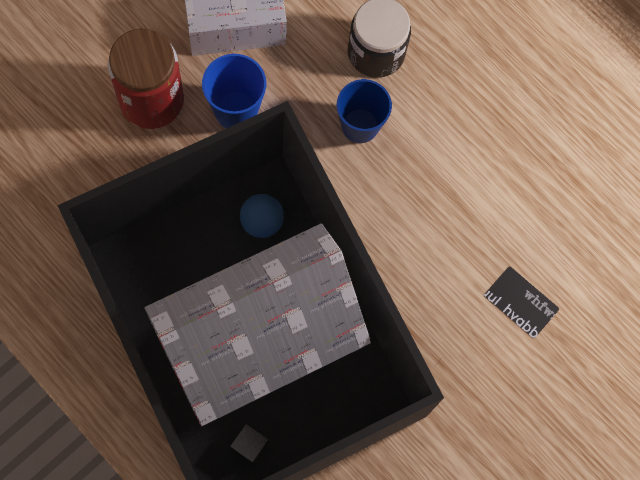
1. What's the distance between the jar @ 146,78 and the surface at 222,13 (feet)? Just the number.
0.5
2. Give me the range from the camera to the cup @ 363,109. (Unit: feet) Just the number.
5.5
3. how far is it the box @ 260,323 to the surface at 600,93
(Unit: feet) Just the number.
2.1
